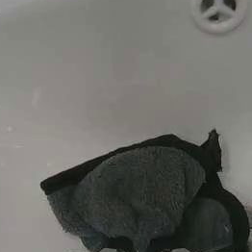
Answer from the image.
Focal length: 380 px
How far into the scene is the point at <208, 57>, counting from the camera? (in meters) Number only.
0.215
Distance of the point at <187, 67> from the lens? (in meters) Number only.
0.220
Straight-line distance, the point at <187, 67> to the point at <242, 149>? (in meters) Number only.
0.058
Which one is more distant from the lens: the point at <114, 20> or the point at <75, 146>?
point at <75, 146>
